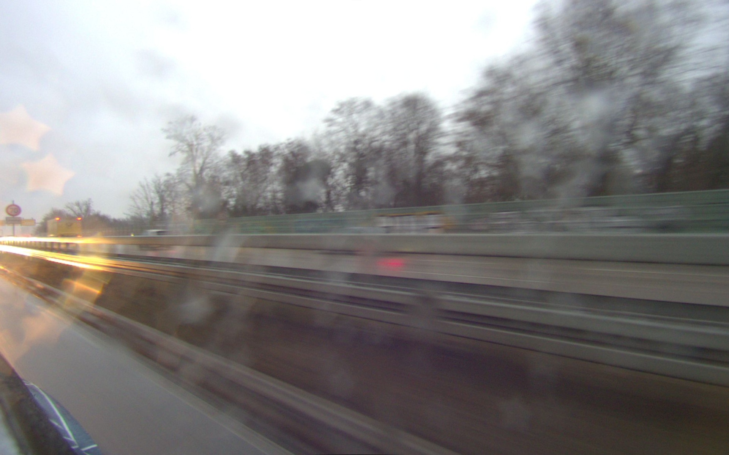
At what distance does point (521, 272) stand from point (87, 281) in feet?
40.4

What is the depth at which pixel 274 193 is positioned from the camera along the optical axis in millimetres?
39972

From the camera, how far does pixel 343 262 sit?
162 inches

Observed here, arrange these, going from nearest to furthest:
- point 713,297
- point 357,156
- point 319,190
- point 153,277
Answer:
point 713,297 → point 153,277 → point 319,190 → point 357,156

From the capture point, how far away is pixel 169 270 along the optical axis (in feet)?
21.7

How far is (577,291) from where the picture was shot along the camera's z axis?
10.2 ft

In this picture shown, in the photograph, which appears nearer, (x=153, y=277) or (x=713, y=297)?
(x=713, y=297)

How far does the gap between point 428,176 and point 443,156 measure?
1709 millimetres

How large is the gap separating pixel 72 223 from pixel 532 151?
5530 centimetres

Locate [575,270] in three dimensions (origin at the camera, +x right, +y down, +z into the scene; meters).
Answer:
(1.55, 0.31, 2.70)

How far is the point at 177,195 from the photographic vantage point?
46.3 metres

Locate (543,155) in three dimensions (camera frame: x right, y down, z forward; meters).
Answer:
(7.89, -2.95, 16.23)

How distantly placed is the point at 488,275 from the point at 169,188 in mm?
50668

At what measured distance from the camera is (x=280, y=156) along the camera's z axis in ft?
126

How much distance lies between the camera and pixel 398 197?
82.5ft

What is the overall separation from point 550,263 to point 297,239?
89.4 ft

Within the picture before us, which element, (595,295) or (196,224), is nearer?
(595,295)

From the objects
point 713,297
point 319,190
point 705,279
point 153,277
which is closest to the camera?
point 705,279

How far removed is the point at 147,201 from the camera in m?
56.3

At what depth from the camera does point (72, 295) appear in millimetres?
8844

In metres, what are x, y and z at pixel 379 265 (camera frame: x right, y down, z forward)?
(0.21, 0.39, 3.82)

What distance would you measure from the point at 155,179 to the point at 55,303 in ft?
183

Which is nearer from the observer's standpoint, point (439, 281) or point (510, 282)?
point (510, 282)
